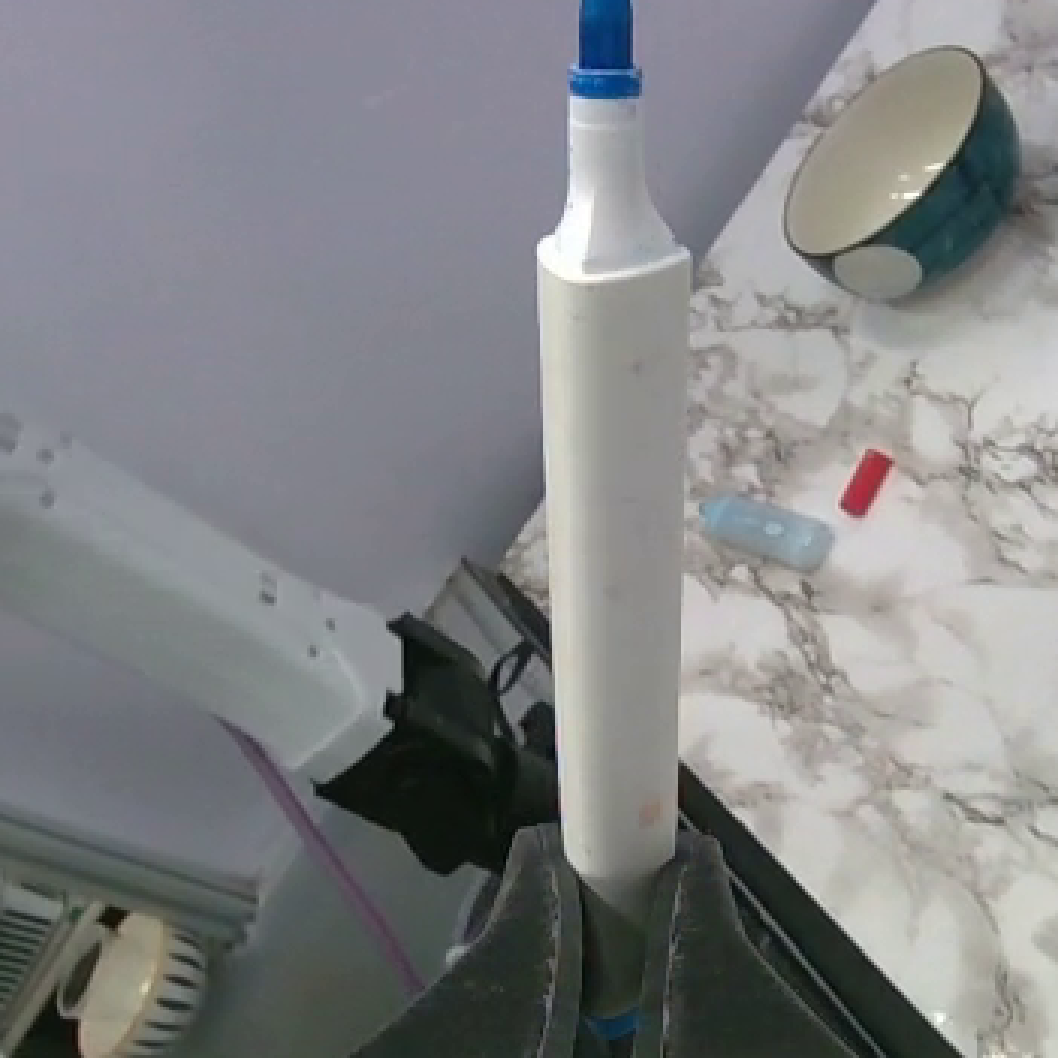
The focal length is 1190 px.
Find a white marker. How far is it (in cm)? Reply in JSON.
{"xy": [613, 492], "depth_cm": 10.0}
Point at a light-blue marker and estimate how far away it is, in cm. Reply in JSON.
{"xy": [770, 535], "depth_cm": 57.8}
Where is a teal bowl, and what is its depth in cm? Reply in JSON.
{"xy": [899, 164], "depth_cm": 57.7}
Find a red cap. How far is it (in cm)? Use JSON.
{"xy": [863, 480], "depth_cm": 55.1}
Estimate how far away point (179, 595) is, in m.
0.427
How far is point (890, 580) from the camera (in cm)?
52.2
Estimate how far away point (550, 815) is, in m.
0.565
